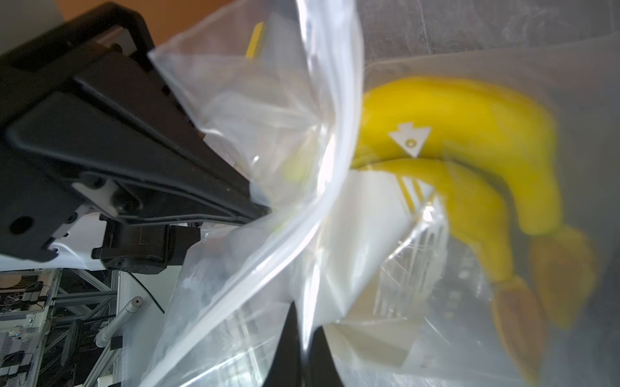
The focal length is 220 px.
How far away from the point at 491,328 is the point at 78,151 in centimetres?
22.6

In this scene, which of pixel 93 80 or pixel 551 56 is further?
pixel 551 56

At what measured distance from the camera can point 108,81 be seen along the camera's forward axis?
0.075 m

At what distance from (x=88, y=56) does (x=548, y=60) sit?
265 mm

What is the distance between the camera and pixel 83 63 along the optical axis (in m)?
0.076

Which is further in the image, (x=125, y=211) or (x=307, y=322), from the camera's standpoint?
(x=125, y=211)

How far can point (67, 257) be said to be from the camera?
0.876 ft

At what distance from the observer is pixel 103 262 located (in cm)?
27.9

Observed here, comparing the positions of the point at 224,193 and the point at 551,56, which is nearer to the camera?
the point at 224,193

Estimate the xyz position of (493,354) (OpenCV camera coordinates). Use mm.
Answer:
(121, 99, 138)

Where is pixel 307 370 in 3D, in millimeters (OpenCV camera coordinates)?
(1, 49, 63)

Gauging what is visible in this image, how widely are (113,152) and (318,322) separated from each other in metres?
0.087

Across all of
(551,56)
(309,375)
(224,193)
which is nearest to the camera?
(309,375)

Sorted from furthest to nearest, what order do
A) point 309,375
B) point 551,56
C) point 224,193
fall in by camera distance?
1. point 551,56
2. point 224,193
3. point 309,375

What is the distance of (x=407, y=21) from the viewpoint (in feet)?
0.768

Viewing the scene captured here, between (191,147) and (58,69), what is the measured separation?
0.158 feet

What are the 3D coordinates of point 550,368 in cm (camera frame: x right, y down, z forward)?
(14.2, 9.6, 12.5)

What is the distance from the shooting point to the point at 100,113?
73 millimetres

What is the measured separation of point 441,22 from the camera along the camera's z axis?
209 millimetres

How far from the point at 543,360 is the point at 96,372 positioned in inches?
37.24

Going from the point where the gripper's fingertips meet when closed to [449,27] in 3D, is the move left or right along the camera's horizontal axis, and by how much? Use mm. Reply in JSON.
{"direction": "right", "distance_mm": 137}

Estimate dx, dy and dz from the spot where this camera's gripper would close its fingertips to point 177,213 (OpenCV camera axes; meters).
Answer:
(-0.061, -0.040, 0.008)

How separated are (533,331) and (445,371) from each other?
59mm

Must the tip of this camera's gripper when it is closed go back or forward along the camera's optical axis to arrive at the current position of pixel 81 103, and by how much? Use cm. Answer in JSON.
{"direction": "back", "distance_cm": 2.4}

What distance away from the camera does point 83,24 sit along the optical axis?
8.9 centimetres

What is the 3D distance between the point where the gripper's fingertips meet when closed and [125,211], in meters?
0.094

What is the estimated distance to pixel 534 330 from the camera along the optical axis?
0.130 m
